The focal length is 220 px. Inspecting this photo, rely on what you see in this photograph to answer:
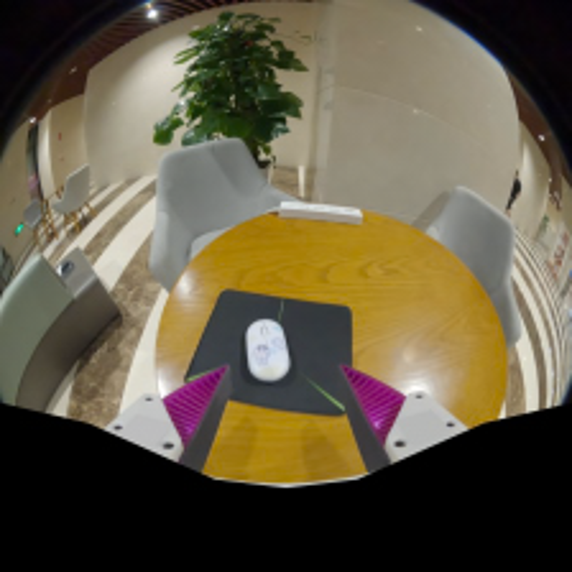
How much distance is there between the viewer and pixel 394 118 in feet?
2.294

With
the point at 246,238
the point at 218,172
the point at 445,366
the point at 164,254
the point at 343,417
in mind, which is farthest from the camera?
the point at 218,172

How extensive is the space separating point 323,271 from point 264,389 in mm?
270

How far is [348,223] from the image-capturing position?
1.987 ft

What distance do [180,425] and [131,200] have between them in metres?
3.440

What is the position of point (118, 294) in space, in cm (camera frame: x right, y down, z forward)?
(-125.4, 7.3, 131.9)

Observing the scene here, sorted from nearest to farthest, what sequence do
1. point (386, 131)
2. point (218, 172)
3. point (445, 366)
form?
point (445, 366) → point (386, 131) → point (218, 172)

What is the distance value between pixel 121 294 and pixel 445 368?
5.988 ft

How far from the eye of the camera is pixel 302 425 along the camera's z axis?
0.260 metres

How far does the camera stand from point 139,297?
131.8 cm

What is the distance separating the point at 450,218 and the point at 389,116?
587 millimetres

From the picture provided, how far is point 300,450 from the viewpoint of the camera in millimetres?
234

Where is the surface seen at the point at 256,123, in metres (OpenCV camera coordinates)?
(-0.188, -1.020, 1.132)

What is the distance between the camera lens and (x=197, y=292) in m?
0.412

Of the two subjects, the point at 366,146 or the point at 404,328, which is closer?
the point at 404,328

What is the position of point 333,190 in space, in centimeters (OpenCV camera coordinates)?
(22.7, -46.0, 100.1)

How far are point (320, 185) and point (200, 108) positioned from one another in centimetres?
98.0

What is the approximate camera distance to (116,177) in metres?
3.047

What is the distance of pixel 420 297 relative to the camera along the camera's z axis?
0.424 meters

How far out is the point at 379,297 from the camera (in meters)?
0.422

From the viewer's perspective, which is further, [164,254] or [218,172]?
[218,172]

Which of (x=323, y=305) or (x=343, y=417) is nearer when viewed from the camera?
(x=343, y=417)

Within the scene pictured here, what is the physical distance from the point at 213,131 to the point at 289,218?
86.9 centimetres
